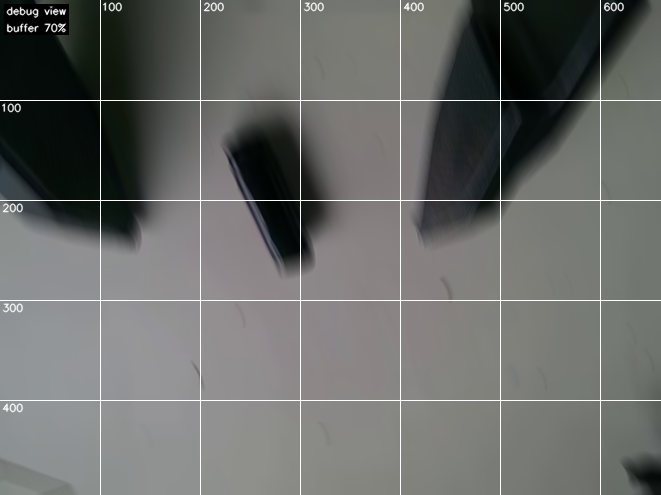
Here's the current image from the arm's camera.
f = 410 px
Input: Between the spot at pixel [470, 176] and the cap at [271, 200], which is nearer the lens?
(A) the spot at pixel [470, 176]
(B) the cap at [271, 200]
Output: (A) the spot at pixel [470, 176]
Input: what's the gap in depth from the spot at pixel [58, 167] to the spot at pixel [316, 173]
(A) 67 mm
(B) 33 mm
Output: (B) 33 mm
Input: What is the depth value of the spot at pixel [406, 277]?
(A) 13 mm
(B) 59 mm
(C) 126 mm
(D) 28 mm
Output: (C) 126 mm
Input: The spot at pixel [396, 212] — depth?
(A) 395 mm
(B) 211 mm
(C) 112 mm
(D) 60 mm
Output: (C) 112 mm
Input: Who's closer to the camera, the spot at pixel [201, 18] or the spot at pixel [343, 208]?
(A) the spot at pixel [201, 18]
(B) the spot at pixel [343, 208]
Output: (A) the spot at pixel [201, 18]
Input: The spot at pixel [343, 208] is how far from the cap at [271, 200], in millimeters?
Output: 22 mm
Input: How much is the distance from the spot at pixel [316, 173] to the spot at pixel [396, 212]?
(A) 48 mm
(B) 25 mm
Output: (B) 25 mm
